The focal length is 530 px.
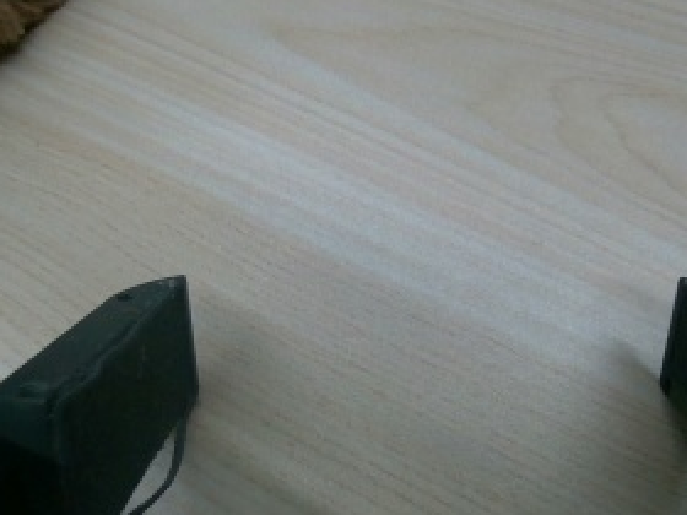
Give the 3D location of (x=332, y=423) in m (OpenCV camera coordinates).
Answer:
(-0.002, 0.030, 0.097)

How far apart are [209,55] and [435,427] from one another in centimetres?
11.1

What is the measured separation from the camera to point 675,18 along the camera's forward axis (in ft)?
0.469

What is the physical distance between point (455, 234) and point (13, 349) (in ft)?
0.301

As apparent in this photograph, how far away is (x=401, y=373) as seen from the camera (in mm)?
101

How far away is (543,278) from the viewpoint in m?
0.108

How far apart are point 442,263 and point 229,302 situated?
4.5cm

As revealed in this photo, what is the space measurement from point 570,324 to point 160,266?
8.5cm

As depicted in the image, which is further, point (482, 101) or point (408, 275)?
point (482, 101)

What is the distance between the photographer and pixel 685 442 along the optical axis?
0.091 metres

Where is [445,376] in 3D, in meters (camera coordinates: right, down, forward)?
(0.020, 0.023, 0.100)

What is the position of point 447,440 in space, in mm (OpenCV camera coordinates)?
(19, 33, 94)

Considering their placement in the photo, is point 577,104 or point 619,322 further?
point 577,104

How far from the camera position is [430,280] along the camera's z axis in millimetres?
110

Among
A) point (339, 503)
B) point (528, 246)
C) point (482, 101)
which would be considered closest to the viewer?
point (339, 503)

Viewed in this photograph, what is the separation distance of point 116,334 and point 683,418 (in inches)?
3.80

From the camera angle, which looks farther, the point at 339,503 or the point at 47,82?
the point at 47,82

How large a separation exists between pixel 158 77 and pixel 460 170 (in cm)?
8.1

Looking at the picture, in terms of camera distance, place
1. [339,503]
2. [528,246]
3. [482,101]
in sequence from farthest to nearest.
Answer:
[482,101]
[528,246]
[339,503]

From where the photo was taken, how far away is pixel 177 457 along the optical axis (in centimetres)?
9.6

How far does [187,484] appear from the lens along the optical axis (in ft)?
0.306

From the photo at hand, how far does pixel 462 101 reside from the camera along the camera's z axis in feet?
0.435

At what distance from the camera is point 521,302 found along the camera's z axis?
106mm
